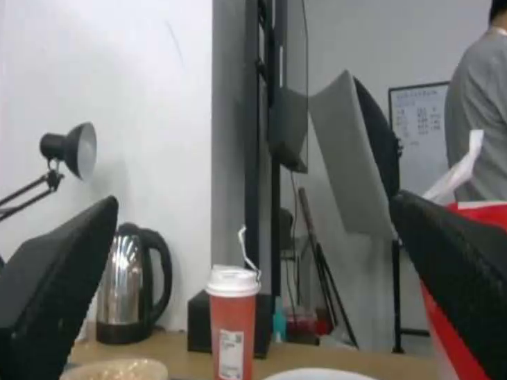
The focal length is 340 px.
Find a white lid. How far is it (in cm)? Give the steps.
Pixel: (230, 280)
Endpoints: (209, 280), (259, 284)
Size in the image = √((259 - 209)² + (284 - 280)²) = 50 px
Real size ≈ 8.3 cm
Distance = focal length × real size / size in the image = 340 × 8.3 / 50 = 56.4 cm
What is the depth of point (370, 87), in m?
3.04
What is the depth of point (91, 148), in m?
0.94
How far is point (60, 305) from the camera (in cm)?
8.5
